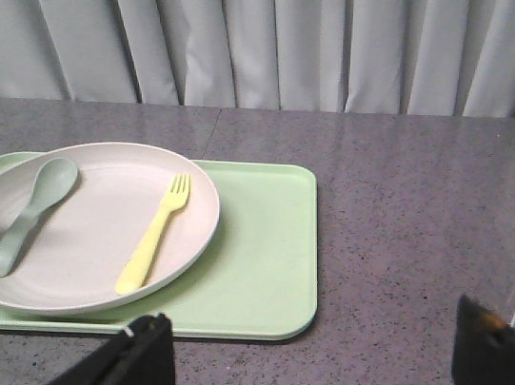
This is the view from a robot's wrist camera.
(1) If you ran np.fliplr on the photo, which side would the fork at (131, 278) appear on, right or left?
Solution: right
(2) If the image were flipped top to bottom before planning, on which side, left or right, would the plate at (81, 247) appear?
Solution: left
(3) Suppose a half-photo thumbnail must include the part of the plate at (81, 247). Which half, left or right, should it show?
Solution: left
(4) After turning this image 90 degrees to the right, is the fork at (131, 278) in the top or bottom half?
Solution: top
